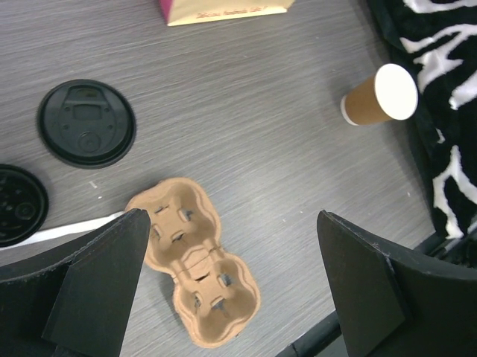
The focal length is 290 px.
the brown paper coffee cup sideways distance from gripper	Right: 23 cm.
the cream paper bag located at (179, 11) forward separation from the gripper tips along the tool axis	35 cm.
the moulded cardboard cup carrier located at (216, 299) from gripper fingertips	29 cm.
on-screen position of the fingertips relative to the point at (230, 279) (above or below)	Above.
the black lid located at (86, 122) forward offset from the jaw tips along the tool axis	14 cm.
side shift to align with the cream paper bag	Left: 8 cm.
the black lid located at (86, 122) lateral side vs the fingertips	Left.
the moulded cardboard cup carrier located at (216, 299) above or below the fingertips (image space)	Below.
